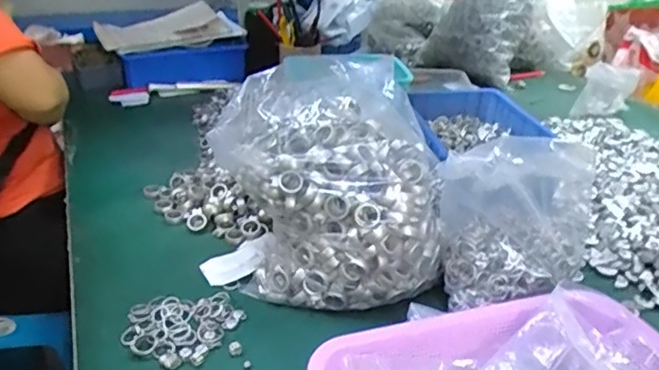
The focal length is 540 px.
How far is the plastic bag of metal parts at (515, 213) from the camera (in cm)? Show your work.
Endpoints: (513, 136), (513, 299)
Physical span ≈ 17.3 cm
Span in pixels = 299 - 136 = 163 px
Distance = focal length × physical span / span in pixels = 540 × 17.3 / 163 = 57.3 cm
